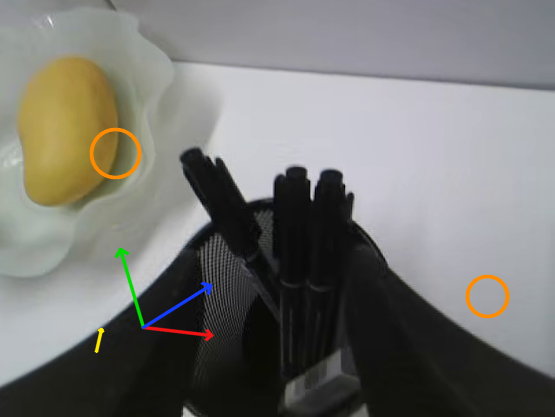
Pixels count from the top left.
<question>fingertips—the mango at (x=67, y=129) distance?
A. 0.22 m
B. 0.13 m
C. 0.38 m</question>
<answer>A. 0.22 m</answer>
